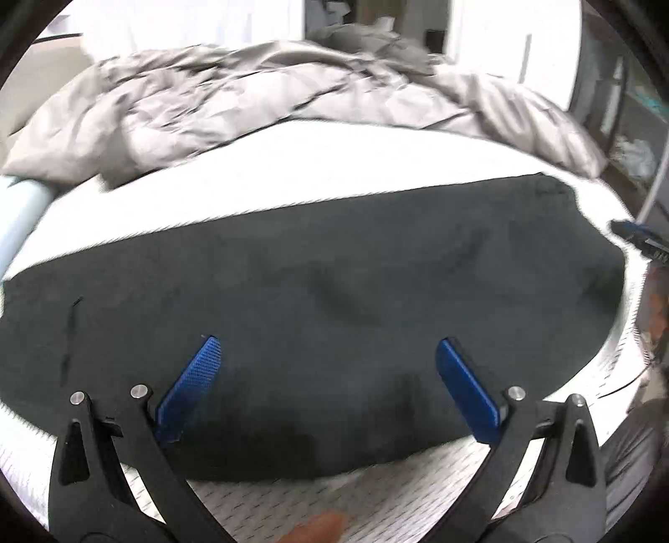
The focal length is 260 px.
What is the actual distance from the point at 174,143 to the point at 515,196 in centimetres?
64.0

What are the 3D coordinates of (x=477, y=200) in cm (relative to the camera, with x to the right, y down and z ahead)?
(20.1, -8.6, 29.5)

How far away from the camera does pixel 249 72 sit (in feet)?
1.889

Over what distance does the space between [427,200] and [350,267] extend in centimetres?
15.5

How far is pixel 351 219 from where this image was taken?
0.858ft

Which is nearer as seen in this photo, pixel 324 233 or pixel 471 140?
pixel 324 233

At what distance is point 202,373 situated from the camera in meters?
0.092

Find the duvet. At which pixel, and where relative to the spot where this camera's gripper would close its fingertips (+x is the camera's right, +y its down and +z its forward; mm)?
(251, 96), offset (-183, -442, 377)

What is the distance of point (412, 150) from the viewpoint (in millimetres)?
466

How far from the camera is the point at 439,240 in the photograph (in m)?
0.233

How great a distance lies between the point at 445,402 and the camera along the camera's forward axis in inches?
4.86

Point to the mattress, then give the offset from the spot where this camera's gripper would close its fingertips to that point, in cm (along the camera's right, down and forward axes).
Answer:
(292,168), offset (-5.6, -19.0, 26.0)

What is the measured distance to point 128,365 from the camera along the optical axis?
13.0 cm

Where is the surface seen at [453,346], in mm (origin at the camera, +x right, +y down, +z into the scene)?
(55, 36, 98)

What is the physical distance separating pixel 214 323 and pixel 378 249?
0.149m

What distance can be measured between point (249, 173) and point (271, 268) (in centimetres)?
24.4

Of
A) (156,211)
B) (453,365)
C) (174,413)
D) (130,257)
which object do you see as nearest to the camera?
(174,413)

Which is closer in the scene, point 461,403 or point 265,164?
point 461,403

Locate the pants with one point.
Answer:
[334, 283]

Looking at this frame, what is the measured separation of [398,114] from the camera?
1.769ft
